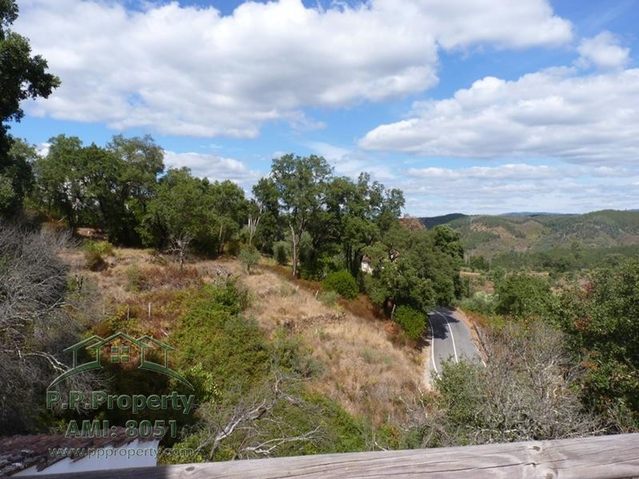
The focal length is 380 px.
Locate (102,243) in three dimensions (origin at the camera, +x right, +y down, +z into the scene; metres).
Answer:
(-10.68, 0.22, 18.83)

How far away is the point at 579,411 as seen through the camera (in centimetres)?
845

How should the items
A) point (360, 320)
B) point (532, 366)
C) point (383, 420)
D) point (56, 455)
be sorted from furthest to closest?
point (360, 320)
point (383, 420)
point (532, 366)
point (56, 455)

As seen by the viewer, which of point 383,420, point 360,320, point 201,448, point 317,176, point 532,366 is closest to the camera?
point 201,448

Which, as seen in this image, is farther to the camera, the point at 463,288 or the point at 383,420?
the point at 463,288

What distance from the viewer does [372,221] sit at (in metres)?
26.0

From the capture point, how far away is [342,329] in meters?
17.6

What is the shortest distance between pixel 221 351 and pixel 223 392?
1673 millimetres

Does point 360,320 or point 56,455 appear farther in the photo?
point 360,320

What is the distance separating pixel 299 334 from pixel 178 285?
225 inches

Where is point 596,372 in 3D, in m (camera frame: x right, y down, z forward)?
(5.99, 2.88, 8.29)

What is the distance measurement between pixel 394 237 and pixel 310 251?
21.8 ft

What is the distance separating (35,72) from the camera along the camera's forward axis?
8.93m

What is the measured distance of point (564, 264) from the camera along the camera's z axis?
252 ft

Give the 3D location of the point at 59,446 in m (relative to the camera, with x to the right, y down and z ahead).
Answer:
(-3.09, 2.46, 4.56)

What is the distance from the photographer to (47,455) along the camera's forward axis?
13.3 ft

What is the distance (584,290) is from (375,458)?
11.1m

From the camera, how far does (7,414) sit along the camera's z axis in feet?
20.8

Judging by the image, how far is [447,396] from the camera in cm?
945

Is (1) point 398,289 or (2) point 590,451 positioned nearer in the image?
(2) point 590,451

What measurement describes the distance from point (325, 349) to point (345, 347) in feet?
3.55

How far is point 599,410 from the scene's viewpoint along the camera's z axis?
8508 mm

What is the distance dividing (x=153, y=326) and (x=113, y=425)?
5.42m
